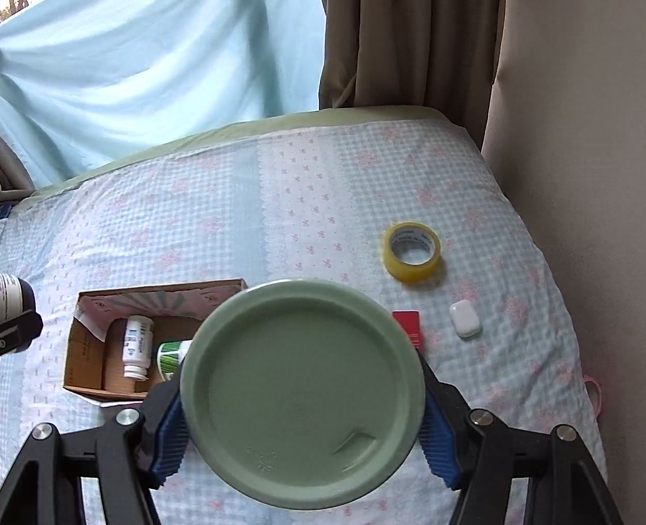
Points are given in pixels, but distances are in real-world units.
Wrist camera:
[request] Determine the distance from the spot at (231,255) to the spot at (173,514).
[reply] About 0.454 m.
[request] The spot at (270,520) is how far from the camera?
[reply] About 0.321 m.
[request] What depth would a depth sensor at the camera report for the spot at (277,182)?
[reply] About 0.644 m.
[request] How much is the distance from the spot at (148,246) to the spot at (277,182)?
[reply] About 0.300 m.
[request] distance from the spot at (270,520) to the spot at (183,66)?
[reply] About 1.109 m.
[request] Need the camera-distance difference: the spot at (148,246) minus the spot at (173,514).
[reply] About 0.264 m.
